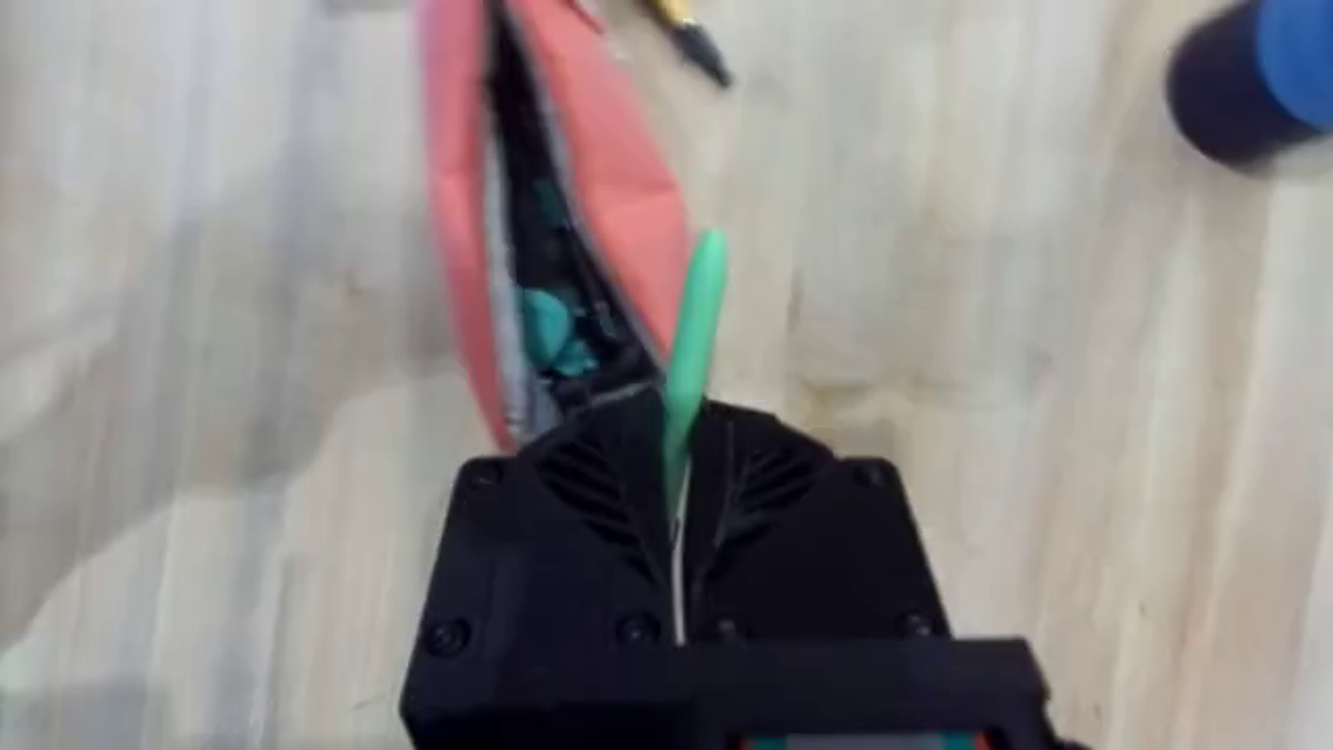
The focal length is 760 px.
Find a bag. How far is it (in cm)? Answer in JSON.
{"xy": [538, 219], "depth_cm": 33.5}
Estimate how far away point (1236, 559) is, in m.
0.380
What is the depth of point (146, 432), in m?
0.361
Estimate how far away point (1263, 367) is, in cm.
37.8
